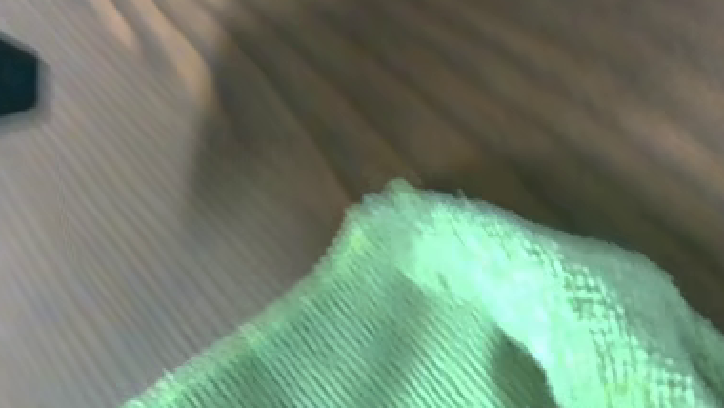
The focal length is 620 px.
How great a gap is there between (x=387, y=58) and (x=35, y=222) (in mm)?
140

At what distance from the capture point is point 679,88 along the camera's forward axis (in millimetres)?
134

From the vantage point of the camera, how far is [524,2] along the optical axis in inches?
6.31

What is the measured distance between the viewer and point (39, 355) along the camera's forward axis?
0.667 ft

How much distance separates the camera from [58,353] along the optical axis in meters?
0.199

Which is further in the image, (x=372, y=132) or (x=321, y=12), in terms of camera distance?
(x=321, y=12)

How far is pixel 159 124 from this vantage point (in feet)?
0.695

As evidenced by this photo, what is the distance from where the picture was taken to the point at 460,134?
156 millimetres

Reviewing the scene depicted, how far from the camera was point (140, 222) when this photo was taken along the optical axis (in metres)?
0.201

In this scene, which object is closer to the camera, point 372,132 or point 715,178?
point 715,178

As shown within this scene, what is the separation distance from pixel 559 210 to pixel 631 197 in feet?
0.052

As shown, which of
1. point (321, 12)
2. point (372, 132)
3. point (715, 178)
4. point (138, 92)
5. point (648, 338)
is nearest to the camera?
point (648, 338)

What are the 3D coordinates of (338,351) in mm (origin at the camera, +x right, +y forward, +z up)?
(-5, 140, -34)

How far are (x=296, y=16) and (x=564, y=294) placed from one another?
131 mm

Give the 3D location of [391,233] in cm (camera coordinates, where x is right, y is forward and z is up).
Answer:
(0.7, 14.0, -0.7)

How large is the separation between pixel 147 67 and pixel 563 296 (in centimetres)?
17.3

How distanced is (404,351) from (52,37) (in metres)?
0.206

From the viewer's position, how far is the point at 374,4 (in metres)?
0.184

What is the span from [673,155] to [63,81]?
0.217 metres

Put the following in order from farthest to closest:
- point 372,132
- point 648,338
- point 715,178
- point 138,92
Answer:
point 138,92 → point 372,132 → point 715,178 → point 648,338

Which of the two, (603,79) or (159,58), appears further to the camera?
(159,58)

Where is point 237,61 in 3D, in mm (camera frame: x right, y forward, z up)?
(-39, 204, 45)

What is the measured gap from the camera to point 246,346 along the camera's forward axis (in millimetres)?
143
